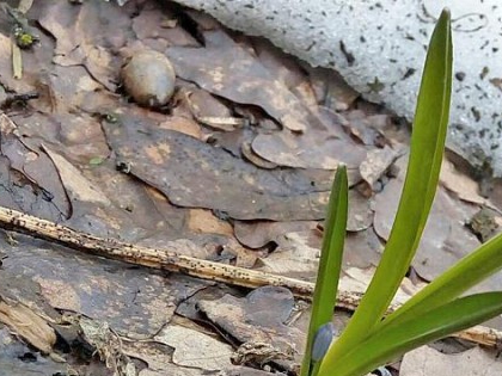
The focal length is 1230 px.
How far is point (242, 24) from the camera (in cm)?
49.7
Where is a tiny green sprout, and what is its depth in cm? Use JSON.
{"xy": [402, 247], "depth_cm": 29.9}
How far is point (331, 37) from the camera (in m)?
0.50
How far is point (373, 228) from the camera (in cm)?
43.5
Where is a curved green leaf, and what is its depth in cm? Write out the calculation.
Location: (411, 188)
Edges: (340, 355), (447, 11)
Apparent span = √((447 − 340)² + (355 − 11)²) = 360 px
Actual span ≈ 8.7 cm
Depth = focal length × actual span / apparent span = 1230 × 8.7 / 360 = 29.7 cm
